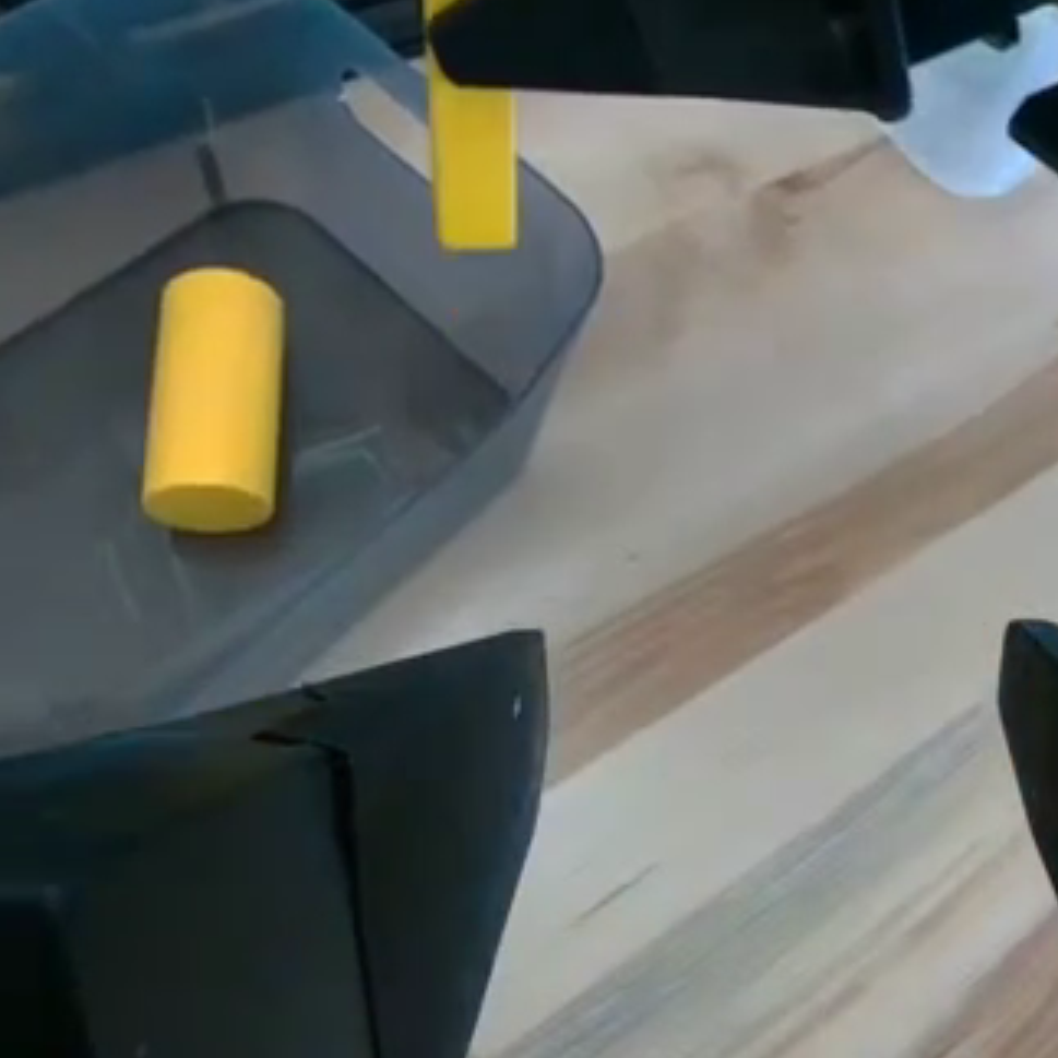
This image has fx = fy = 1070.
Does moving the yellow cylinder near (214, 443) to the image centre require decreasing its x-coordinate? no
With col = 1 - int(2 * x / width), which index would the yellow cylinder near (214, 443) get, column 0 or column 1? column 1
